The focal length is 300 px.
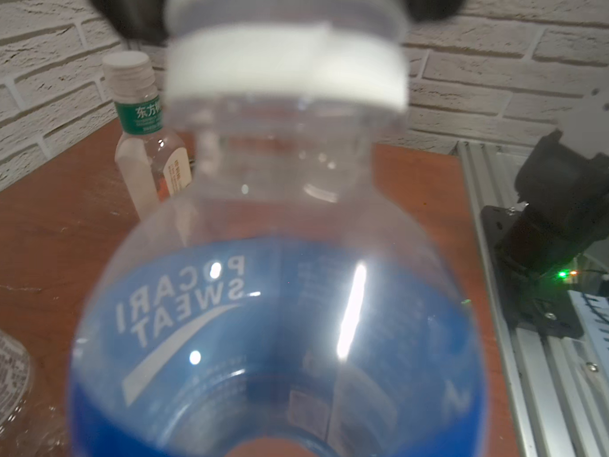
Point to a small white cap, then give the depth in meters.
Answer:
(130, 68), 0.260 meters

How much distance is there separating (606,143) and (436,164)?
13.82 inches

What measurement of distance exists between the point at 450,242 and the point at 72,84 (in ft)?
2.652

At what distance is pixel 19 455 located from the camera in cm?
20.6

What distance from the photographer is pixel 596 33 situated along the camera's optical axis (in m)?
0.551

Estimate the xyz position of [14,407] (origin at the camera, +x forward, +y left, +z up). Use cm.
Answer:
(18.5, 20.3, -11.7)

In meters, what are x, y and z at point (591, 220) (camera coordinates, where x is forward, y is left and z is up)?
(0.328, -0.285, 0.006)

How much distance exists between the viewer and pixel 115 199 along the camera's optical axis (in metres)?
0.457

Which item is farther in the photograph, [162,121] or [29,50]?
[29,50]

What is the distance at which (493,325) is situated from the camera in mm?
372

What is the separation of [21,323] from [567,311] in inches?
25.20

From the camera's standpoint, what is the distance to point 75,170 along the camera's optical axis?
50.3 cm

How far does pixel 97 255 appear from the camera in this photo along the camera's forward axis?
1.213 feet

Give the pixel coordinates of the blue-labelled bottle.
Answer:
(273, 321)

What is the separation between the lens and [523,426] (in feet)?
0.963

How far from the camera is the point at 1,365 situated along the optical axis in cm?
17.1

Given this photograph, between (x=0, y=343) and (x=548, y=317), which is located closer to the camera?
(x=0, y=343)

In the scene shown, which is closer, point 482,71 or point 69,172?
point 69,172

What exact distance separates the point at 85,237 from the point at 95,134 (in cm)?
31.5

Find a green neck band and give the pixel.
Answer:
(142, 119)
